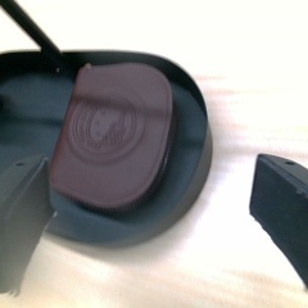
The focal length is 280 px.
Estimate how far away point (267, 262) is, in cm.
15.8
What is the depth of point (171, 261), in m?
0.178
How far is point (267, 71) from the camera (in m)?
0.205
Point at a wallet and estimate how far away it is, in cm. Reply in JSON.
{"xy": [114, 132], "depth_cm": 19.9}
